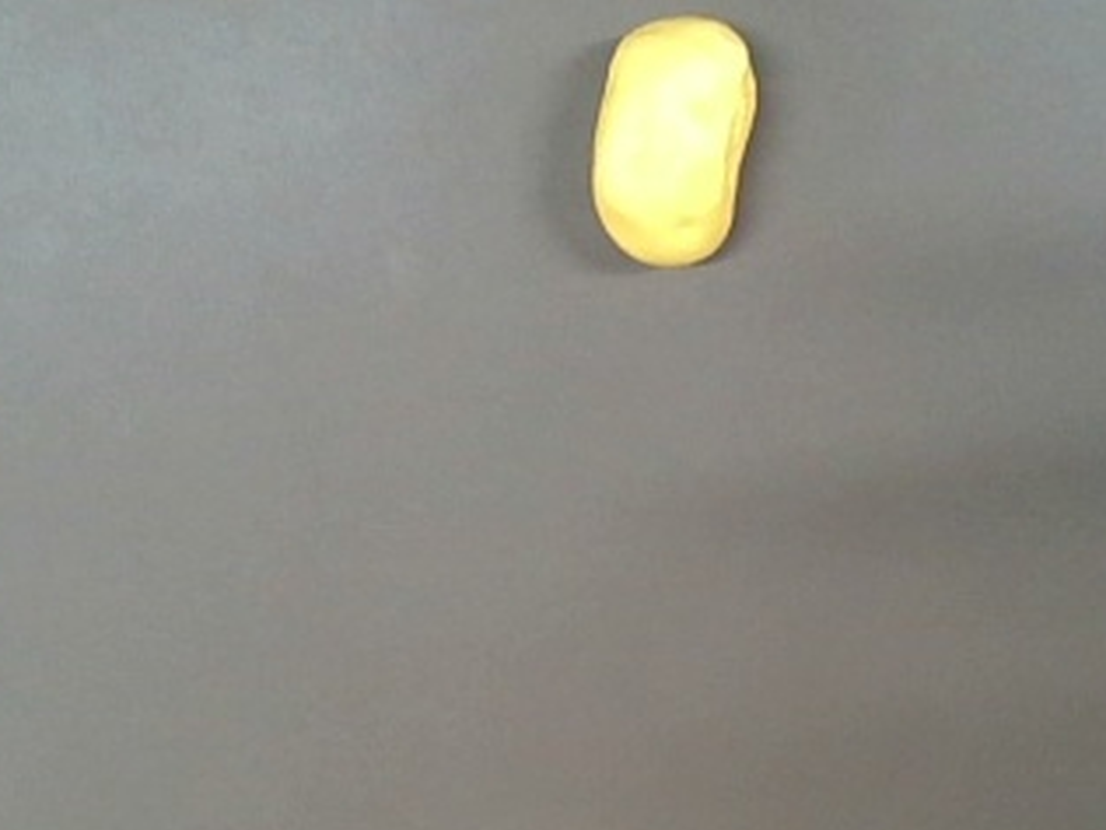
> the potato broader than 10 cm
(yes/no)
No
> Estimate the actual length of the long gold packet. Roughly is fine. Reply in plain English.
I'd need a view that shows the long gold packet, and this one doesn't.
